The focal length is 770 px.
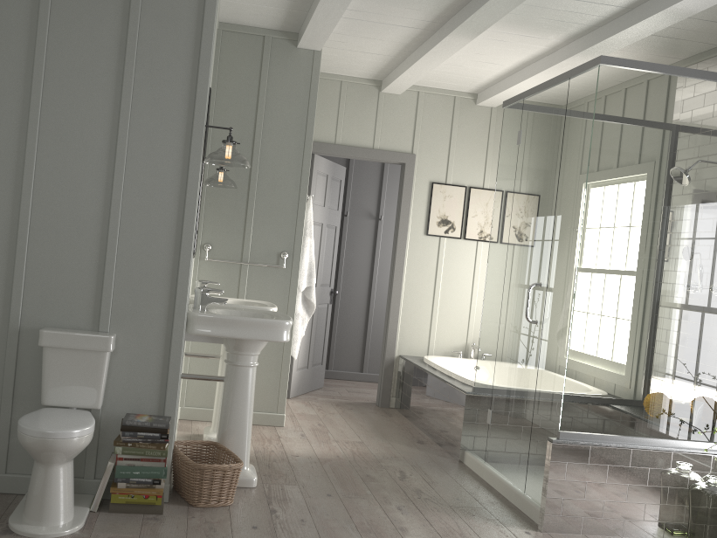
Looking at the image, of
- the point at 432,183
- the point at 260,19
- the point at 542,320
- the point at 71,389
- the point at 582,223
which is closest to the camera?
the point at 71,389

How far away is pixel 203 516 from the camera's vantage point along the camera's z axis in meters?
3.48

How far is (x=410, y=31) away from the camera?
202 inches

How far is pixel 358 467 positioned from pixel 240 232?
1.83 metres

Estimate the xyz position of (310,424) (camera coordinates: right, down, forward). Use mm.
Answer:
(-355, 1146, 5659)

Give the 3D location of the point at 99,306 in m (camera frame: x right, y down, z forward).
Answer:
(-1.21, 0.18, 3.52)

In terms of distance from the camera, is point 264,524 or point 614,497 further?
point 614,497

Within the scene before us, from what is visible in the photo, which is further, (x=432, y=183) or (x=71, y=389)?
(x=432, y=183)

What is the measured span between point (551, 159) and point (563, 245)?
0.54 metres

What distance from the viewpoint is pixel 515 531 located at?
3.82 m

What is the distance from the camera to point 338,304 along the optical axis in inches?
311

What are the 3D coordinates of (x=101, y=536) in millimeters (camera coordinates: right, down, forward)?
(-1054, 1099, 3102)

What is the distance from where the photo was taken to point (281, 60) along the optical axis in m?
5.41

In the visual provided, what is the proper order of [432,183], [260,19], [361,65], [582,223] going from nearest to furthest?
[582,223] < [260,19] < [361,65] < [432,183]

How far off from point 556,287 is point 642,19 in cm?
155

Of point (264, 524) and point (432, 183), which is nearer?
point (264, 524)

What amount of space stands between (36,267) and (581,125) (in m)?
2.76

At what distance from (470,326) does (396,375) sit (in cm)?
77

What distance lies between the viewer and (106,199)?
351 centimetres

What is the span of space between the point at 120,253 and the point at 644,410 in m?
2.70

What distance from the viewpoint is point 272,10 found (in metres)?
4.94

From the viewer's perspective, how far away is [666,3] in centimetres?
408

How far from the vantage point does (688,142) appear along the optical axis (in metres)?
4.00
